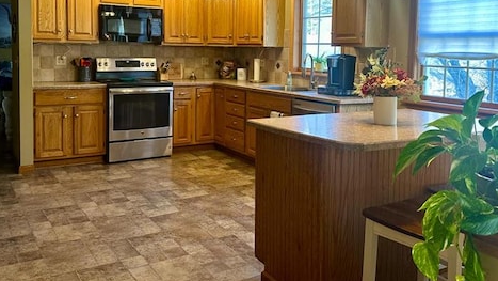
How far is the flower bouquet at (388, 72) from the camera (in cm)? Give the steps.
Opposite edges: (354, 84), (420, 84)
Physical span ≈ 37.0 cm
Apparent span = 420 − 354 = 66 px
Focal length ≈ 470 px
Depth = focal length × physical span / apparent span = 470 × 37.0 / 66 = 263.5 cm
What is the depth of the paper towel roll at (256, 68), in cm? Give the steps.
Opposite edges: (258, 58), (256, 82)
Physical span ≈ 33.5 cm
Apparent span = √((258 − 256)² + (82 − 58)²) = 24 px
Depth = focal length × physical span / apparent span = 470 × 33.5 / 24 = 656.0 cm
